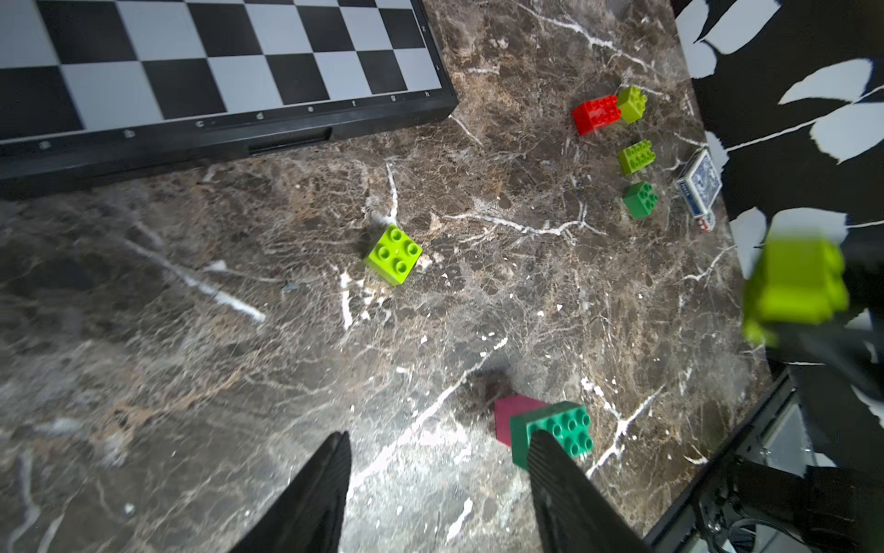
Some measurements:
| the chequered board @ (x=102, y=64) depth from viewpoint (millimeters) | 159 |
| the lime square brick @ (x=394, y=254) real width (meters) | 0.031 |
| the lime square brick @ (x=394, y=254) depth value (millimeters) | 230 |
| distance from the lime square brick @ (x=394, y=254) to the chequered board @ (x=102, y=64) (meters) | 0.181 |
